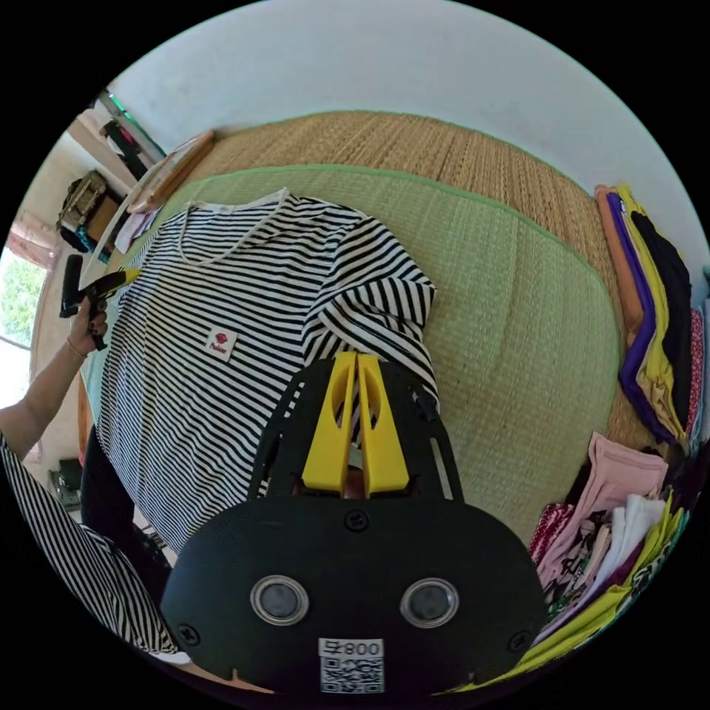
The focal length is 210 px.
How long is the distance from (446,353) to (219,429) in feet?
0.830

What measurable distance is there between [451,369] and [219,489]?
289mm

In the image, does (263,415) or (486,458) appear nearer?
(486,458)

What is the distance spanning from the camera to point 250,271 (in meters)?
0.225

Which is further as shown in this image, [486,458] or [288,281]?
[288,281]

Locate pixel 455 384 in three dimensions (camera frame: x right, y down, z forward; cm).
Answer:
(8.9, 2.1, 17.1)

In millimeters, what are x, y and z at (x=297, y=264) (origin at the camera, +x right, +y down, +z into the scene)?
(-64, -108, 213)

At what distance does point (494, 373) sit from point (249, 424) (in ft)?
0.809

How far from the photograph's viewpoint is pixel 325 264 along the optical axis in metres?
0.208

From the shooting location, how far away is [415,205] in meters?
0.205

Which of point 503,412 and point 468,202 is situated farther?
point 468,202

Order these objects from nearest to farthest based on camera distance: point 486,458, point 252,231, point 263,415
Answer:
point 486,458, point 263,415, point 252,231

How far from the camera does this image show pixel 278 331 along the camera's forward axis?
205 millimetres

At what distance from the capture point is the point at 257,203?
9.61 inches

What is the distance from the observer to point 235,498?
182 millimetres

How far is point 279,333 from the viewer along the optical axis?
0.204m

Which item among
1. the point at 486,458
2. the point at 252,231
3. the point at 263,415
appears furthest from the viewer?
the point at 252,231

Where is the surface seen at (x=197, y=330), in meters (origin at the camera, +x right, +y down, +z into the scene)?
(-0.210, -0.041, 0.228)

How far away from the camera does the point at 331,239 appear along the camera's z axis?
0.208 m

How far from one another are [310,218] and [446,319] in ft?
0.662

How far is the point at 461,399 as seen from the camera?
16.9 centimetres

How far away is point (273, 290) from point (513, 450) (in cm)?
30.0

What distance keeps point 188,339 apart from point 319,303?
0.198 m
